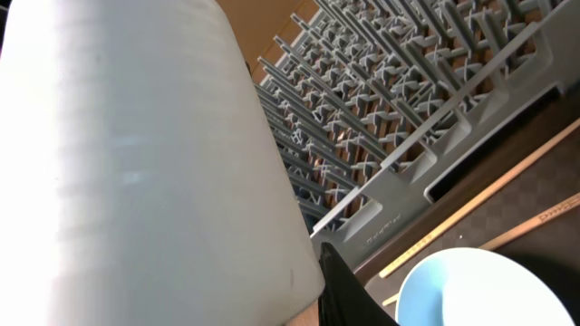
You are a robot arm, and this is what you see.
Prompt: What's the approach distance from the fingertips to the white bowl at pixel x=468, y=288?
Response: 11.7 cm forward.

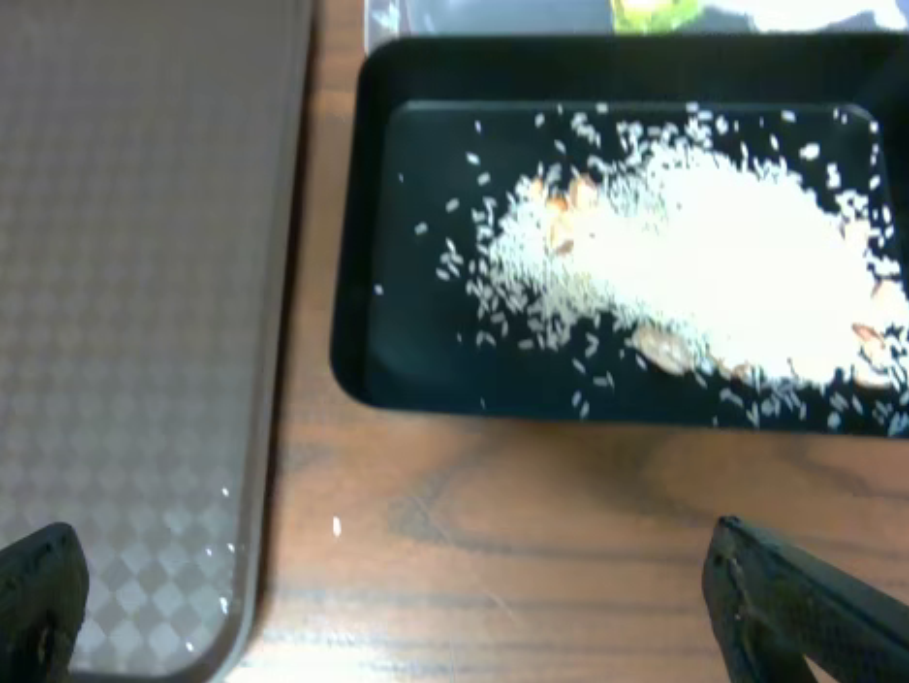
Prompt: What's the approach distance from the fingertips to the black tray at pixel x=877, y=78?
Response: 25.5 cm forward.

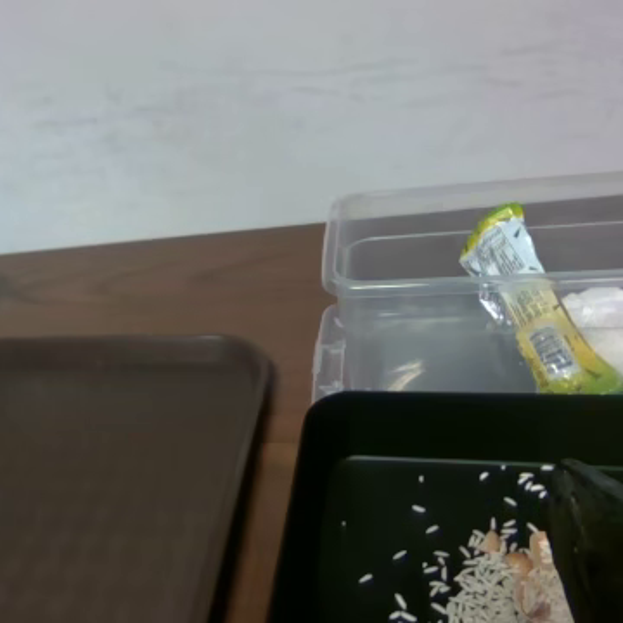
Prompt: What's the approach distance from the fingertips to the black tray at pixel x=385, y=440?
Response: 18.3 cm forward.

